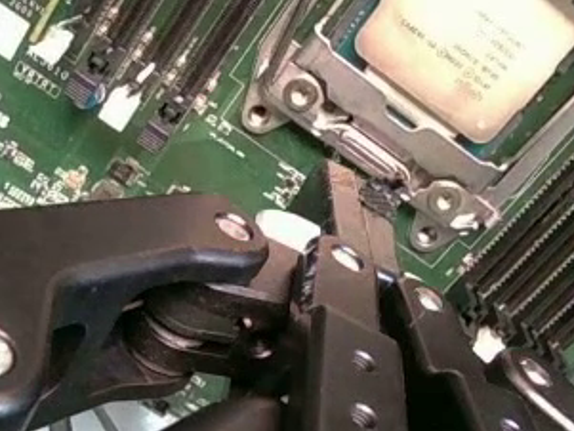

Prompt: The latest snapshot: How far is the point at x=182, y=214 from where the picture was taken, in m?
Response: 0.111 m from the camera.

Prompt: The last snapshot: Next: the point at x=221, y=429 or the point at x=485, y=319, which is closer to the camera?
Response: The point at x=221, y=429 is closer.

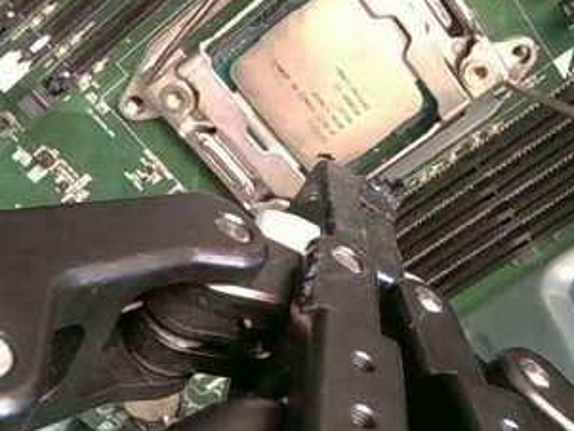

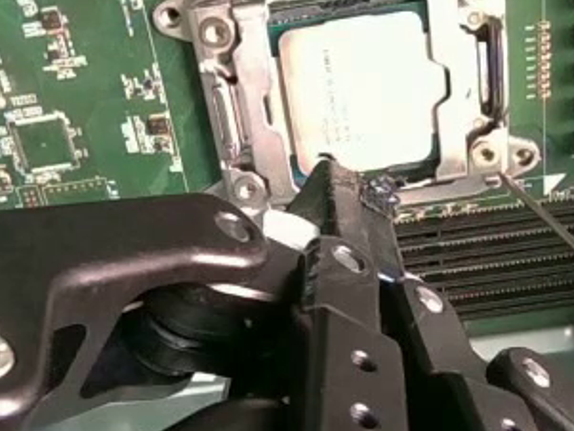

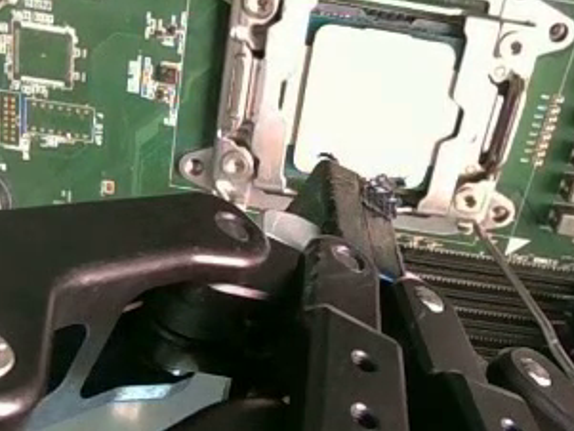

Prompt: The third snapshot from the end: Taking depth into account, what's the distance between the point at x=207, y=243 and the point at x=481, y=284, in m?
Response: About 0.155 m.

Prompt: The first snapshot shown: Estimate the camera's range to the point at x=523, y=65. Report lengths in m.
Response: Depth: 0.180 m.

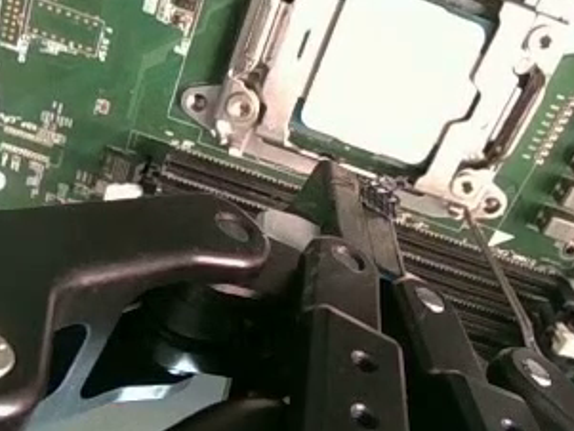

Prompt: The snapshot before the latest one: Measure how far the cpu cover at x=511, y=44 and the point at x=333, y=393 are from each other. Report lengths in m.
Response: Somewhere around 0.148 m.

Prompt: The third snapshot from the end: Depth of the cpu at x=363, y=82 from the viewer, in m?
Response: 0.208 m.

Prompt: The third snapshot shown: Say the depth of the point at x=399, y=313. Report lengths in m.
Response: Looks like 0.121 m.

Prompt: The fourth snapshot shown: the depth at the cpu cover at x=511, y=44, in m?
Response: It's roughly 0.206 m from the lens.

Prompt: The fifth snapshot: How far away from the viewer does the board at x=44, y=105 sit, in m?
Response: Close to 0.220 m.

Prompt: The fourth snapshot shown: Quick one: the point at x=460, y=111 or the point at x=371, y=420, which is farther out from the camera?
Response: The farther one is the point at x=460, y=111.

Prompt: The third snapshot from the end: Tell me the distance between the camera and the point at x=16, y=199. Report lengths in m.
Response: 0.232 m from the camera.

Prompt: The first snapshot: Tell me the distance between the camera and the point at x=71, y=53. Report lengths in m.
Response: Depth: 0.185 m.

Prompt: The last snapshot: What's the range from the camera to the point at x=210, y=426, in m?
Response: Depth: 0.079 m.

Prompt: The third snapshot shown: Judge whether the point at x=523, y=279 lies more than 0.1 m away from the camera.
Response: yes

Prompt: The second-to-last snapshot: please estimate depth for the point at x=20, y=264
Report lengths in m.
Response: The depth is 0.086 m.

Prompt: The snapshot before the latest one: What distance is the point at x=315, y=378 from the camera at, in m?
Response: The camera is 0.088 m from the point at x=315, y=378.

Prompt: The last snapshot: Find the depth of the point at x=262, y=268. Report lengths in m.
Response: Roughly 0.112 m from the viewpoint.

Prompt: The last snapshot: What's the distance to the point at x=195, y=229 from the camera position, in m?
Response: Roughly 0.106 m from the viewpoint.

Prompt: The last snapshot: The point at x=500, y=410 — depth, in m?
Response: Depth: 0.095 m.

